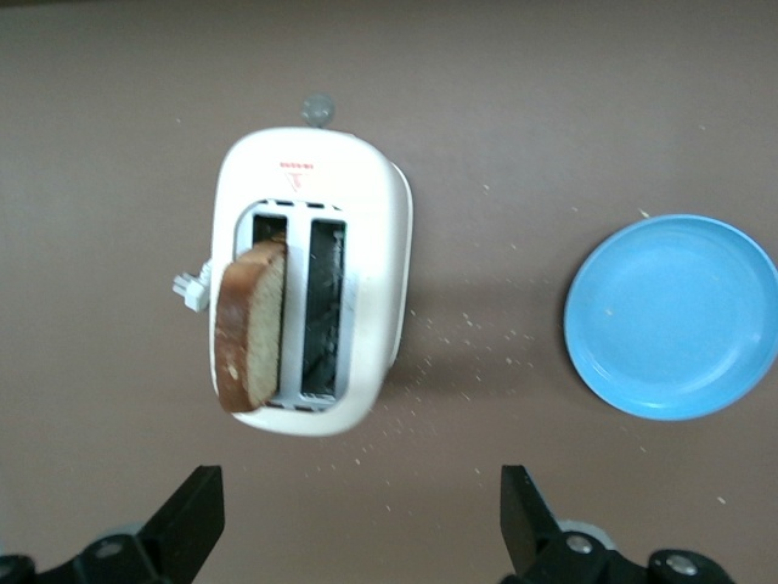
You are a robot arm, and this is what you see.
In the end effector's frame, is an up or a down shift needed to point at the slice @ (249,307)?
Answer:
up
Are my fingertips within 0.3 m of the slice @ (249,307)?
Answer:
yes
